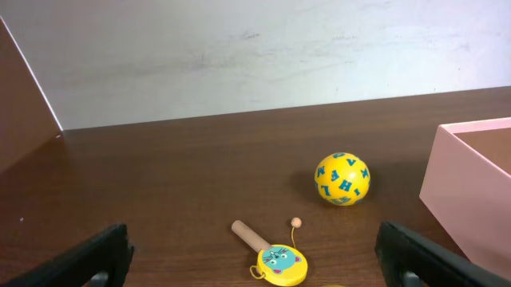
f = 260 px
Would the yellow ball go between two walls 8.5 centimetres apart? Answer: yes
